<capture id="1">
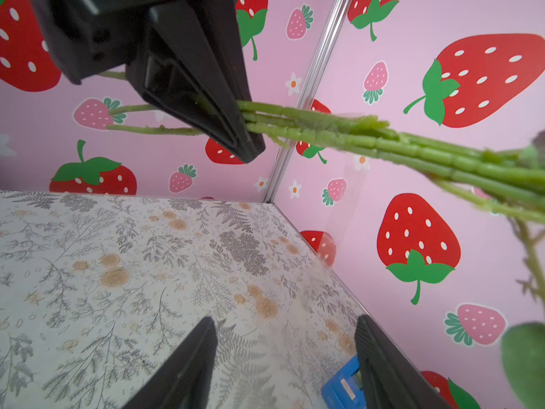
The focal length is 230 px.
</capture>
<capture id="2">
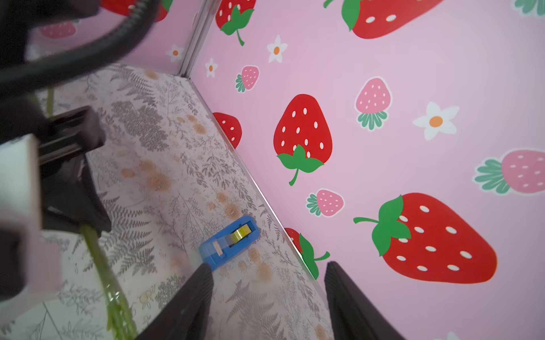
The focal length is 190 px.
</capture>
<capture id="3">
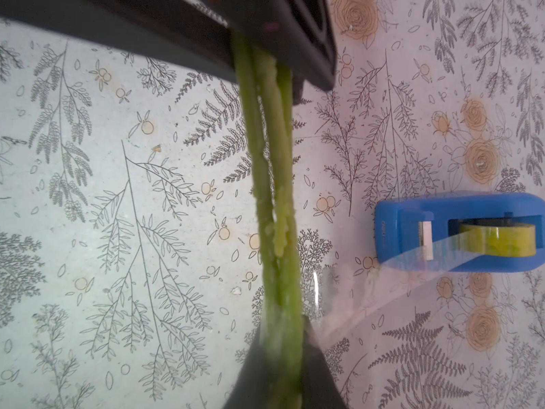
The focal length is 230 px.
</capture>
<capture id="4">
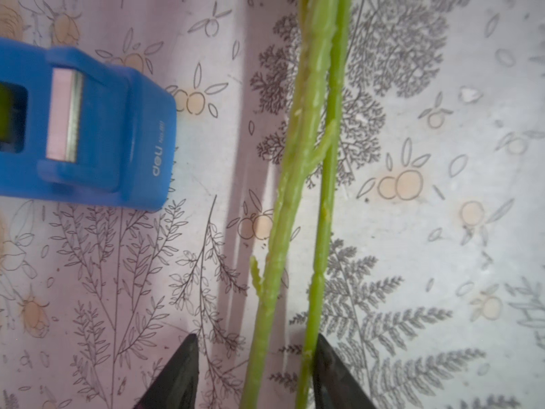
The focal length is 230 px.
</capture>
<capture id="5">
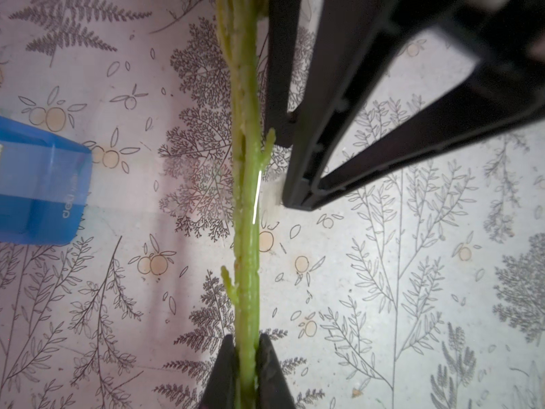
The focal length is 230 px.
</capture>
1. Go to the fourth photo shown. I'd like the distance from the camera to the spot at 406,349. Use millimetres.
90mm
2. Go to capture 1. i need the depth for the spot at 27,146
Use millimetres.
507mm
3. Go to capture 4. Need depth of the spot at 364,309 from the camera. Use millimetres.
92mm
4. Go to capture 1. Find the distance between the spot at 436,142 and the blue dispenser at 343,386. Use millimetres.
369mm
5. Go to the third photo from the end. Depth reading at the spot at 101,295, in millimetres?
164mm
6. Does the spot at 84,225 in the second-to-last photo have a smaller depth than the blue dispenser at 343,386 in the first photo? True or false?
True
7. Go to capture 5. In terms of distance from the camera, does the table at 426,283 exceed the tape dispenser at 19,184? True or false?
True
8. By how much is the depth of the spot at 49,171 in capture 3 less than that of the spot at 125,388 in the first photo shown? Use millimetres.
124mm
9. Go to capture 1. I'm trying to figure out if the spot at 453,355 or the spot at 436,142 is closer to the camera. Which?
The spot at 436,142
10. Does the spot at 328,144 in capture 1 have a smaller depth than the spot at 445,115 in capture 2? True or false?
True
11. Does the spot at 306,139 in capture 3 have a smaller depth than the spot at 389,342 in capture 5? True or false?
False
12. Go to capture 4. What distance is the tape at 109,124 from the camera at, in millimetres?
74mm
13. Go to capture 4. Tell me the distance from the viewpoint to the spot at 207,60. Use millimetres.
99mm
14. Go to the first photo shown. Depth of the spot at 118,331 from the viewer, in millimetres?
333mm
